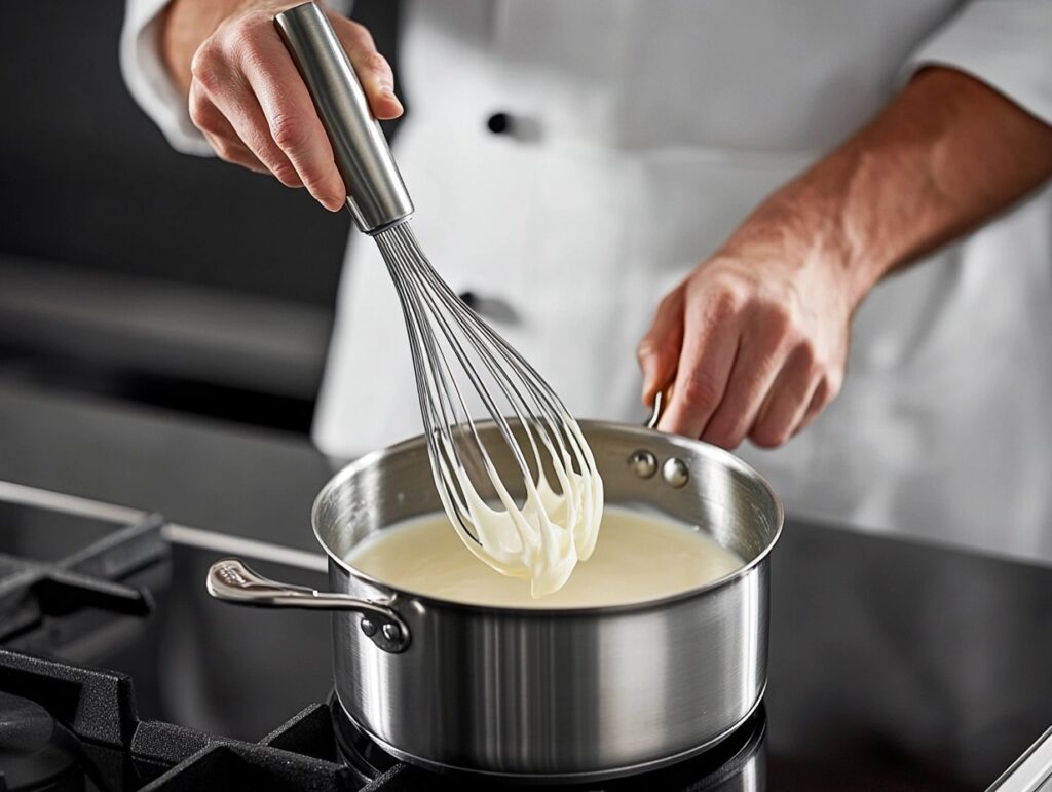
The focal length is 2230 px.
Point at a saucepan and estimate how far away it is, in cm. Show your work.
Location: (545, 652)
Edge pixels: (213, 593), (763, 618)
Size in pixels = sqrt((763 - 213)^2 + (618 - 593)^2) = 551 px
Physical size ≈ 23.5 cm
Depth = focal length * physical size / size in pixels = 2230 * 23.5 / 551 = 95.1 cm
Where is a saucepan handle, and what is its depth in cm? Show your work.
Location: (304, 597)
Edge pixels: (210, 573), (409, 634)
Size in pixels = sqrt((409 - 210)^2 + (634 - 573)^2) = 208 px
Physical size ≈ 8.7 cm
Depth = focal length * physical size / size in pixels = 2230 * 8.7 / 208 = 93.3 cm
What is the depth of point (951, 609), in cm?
117.7
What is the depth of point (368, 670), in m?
0.97
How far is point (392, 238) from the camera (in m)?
1.04
